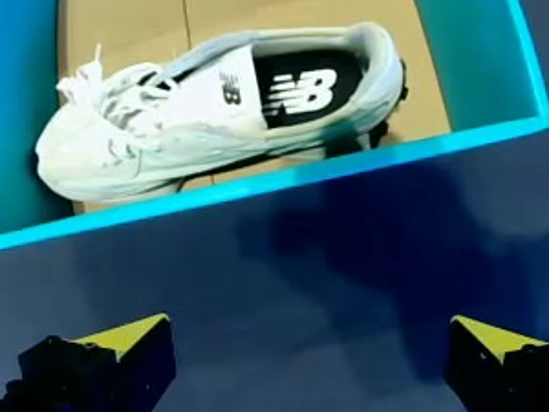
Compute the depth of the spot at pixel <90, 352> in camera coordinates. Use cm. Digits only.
7.8

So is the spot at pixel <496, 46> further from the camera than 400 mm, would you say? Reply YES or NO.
NO.

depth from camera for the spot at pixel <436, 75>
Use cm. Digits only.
30.3

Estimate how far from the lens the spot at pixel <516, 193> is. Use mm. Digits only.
305

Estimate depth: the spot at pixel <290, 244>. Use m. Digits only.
0.323

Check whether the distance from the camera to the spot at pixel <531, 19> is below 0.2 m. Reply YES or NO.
NO.

